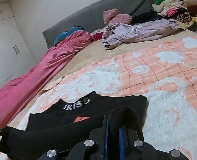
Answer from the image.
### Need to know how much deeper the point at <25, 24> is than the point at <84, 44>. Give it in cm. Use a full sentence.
The depth offset of the point at <25, 24> relative to the point at <84, 44> is 80.5 centimetres.

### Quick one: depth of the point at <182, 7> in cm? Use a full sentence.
The point at <182, 7> has a depth from the camera of 101.8 centimetres.

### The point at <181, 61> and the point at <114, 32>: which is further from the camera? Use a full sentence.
Of the point at <181, 61> and the point at <114, 32>, the one with the larger depth is the point at <114, 32>.

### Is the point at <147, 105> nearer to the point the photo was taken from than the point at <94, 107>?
Yes

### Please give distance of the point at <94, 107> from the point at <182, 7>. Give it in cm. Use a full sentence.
As the crow flies, the point at <94, 107> to the point at <182, 7> is 157.6 centimetres.

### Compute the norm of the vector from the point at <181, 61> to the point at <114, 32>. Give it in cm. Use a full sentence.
A straight line from the point at <181, 61> to the point at <114, 32> would be 72.0 centimetres long.

